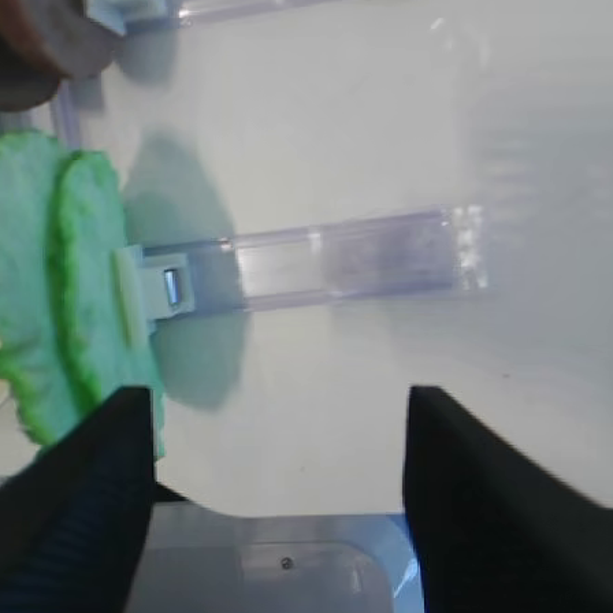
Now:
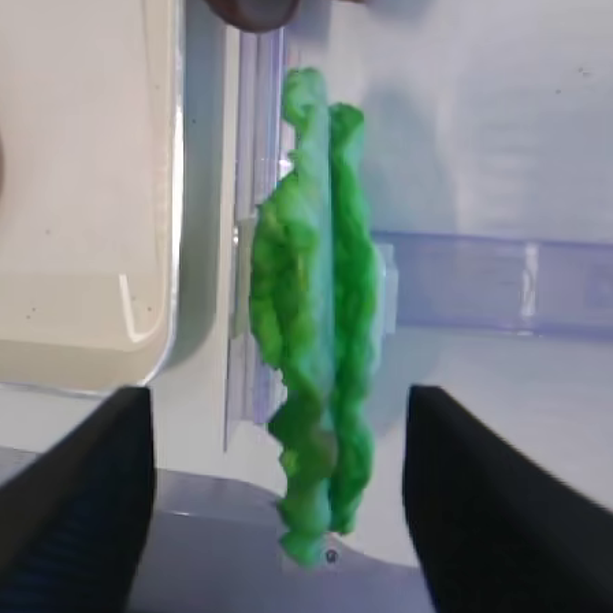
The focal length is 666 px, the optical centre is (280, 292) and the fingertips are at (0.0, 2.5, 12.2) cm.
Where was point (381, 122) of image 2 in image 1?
[157, 161]
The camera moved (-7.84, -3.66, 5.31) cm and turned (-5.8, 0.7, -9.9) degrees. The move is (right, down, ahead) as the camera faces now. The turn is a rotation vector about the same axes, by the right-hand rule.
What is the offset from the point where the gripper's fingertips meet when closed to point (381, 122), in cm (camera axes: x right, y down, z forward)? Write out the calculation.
Match in image 1: (157, 161)
Lens distortion: small
Corrected for the turn = (157, 161) rotated by (5.8, -0.7, 9.9) degrees = (176, 69)
Disparity in x = 176 − 381 = -205 px
Pixels from centre = 176 − 280 = -104 px
Depth = (focal length × move right − pixels from centre × move ahead) ÷ disparity = (666 × (-7.84) − (-104) × 5.31) ÷ (-205) = (-5221.44 − (-552.24)) ÷ (-205) = -4669.2 ÷ (-205) = 22.8 cm
Right of the camera = (x − centre x) × depth ÷ focal length = (381 − 280) × 22.8 ÷ 666 = 3.5 cm
Down from the camera = (y − centre y) × depth ÷ focal length = (122 − 292) × 22.8 ÷ 666 = -5.8 cm
Offset = (right, down, depth) − fingertips = (3.5, -5.8, 22.8) − (0.0, 2.5, 12.2) = (3.5, -8.3, 10.6) cm
Between the fingers? no
